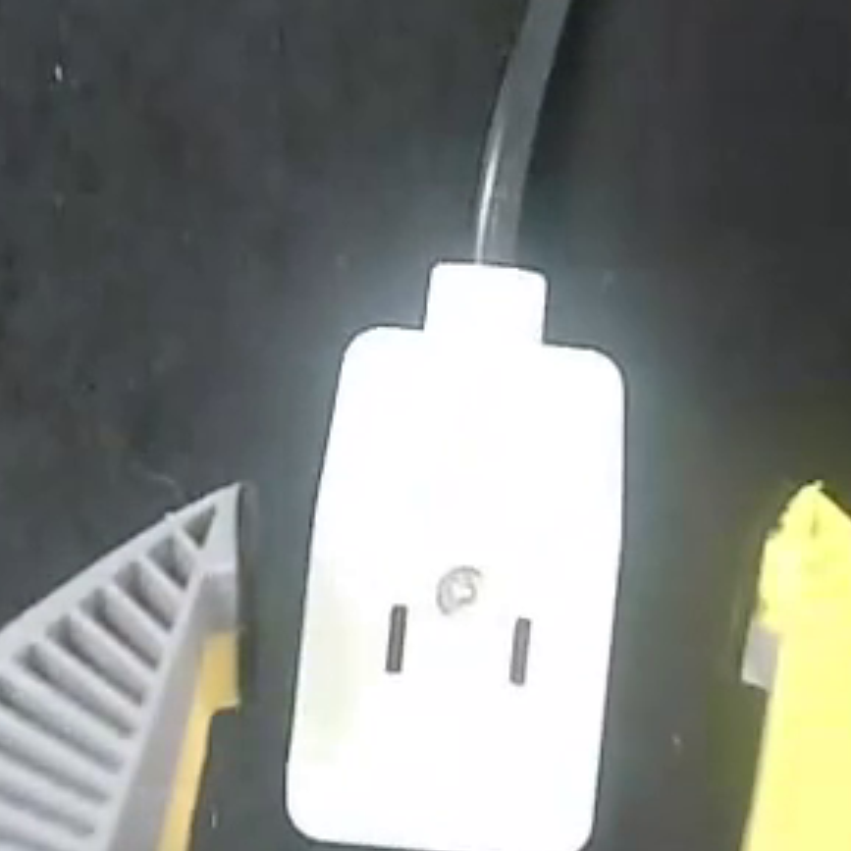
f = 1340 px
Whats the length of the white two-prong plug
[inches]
2.1
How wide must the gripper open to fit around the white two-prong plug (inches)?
1.1
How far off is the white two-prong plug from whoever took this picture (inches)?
4.8
